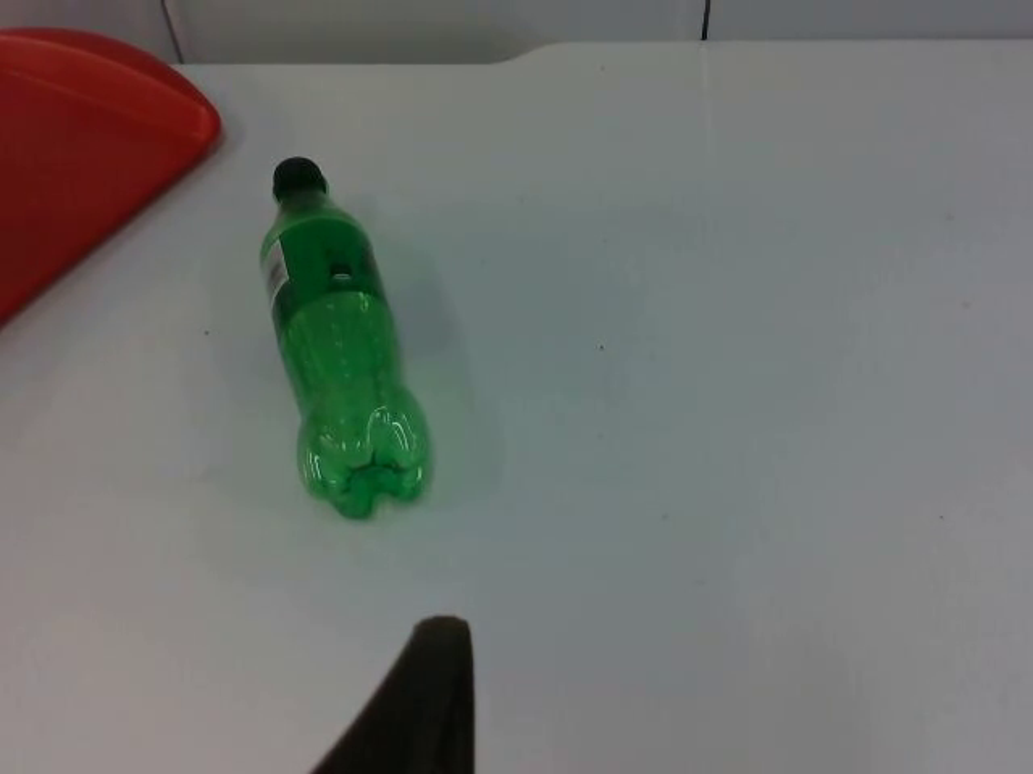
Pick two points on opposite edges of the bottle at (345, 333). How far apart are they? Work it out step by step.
Real span: about 5.5 cm
Endpoints: (279, 346), (392, 325)
Span in the image = sqrt((392 - 279)^2 + (346 - 325)^2) = 115 px
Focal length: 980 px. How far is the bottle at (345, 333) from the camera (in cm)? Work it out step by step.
Distance from the camera = focal length * real span / span in the image = 980 * 5.5 / 115 = 46.9 cm
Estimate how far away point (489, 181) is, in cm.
62.8
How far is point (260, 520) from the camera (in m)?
0.47
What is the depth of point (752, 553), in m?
0.45
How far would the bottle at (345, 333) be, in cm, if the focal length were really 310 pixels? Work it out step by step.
Distance from the camera = focal length * real span / span in the image = 310 * 5.5 / 115 = 14.8 cm
